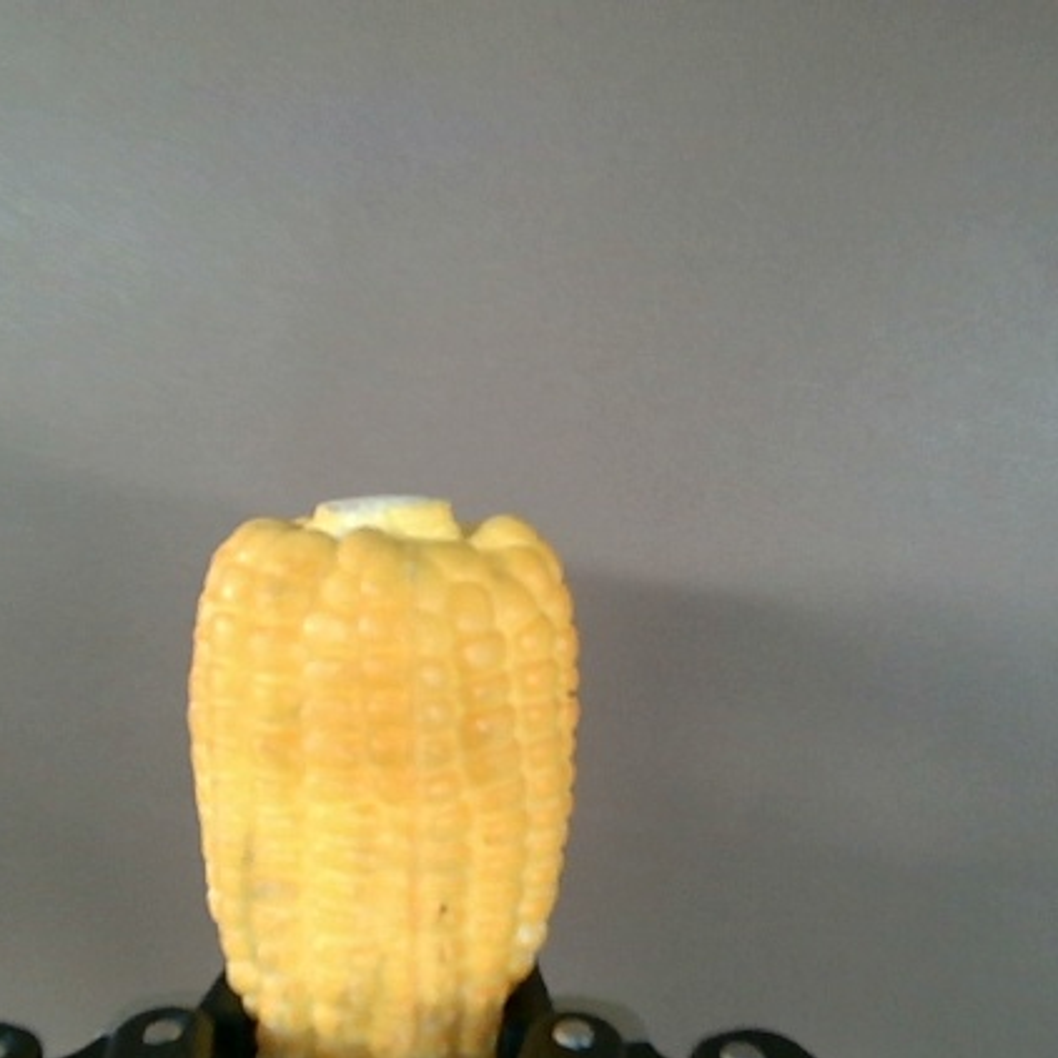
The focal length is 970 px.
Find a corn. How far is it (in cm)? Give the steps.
Position in the image: (387, 650)
Edges: (204, 849), (562, 849)
Apparent size = 562 − 204 = 358 px
True size ≈ 4.6 cm
Distance from the camera = focal length × true size / apparent size = 970 × 4.6 / 358 = 12.5 cm
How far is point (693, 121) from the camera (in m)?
0.226
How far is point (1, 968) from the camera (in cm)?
27.3
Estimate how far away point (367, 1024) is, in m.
0.122
